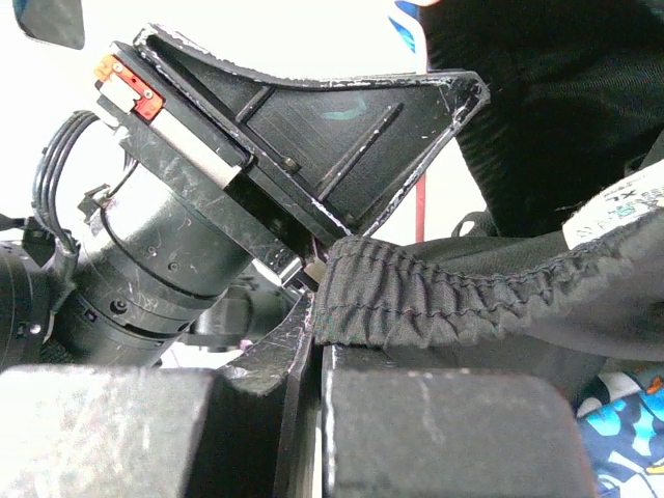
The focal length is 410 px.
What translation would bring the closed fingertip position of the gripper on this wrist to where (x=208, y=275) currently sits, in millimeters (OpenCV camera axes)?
(-44, -8, 2)

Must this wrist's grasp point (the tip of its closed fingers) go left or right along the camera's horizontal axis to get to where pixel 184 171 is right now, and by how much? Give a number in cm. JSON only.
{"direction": "left", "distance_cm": 4.2}

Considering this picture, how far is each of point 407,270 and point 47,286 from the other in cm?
12.5

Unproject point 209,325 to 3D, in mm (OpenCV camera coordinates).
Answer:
(-140, 84, 436)

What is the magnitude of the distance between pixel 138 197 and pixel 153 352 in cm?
6.4

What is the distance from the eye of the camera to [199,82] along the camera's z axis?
132 millimetres

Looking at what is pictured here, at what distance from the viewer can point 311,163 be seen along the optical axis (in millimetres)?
148

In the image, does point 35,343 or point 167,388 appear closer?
point 167,388

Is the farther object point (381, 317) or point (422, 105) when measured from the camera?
point (422, 105)

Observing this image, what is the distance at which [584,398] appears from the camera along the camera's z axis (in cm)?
26.0

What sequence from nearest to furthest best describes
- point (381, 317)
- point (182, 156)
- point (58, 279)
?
point (381, 317) → point (182, 156) → point (58, 279)

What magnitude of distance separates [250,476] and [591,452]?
0.261 meters

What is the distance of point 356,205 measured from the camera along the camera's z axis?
154 mm

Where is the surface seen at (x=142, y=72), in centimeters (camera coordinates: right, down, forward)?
(-5.7, -5.0, 11.6)

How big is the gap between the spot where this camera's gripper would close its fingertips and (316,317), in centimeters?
4.2

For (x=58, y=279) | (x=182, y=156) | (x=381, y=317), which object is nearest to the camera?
(x=381, y=317)

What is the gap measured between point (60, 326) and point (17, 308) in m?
0.025

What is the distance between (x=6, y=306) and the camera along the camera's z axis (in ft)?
0.397

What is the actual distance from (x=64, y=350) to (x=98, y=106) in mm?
91

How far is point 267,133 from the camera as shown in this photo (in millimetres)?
143

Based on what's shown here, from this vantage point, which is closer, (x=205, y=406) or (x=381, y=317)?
(x=205, y=406)

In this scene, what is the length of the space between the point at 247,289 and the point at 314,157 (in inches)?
15.05

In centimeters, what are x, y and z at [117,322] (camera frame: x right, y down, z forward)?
(-8.1, 2.8, 14.8)

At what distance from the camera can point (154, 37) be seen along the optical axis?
12.1cm

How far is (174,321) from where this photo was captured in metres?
0.158

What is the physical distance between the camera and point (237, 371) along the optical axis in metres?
0.071

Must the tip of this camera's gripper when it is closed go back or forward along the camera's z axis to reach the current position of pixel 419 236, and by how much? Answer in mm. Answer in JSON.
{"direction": "forward", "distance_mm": 291}
